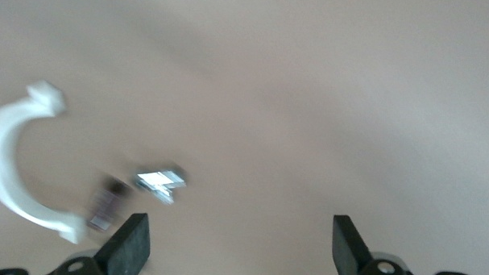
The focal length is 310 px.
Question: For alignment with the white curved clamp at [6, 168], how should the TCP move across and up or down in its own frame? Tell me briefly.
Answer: Move 30.8 cm left and 2.5 cm down.

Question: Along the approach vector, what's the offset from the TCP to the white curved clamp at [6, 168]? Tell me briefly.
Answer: 22.2 cm forward.

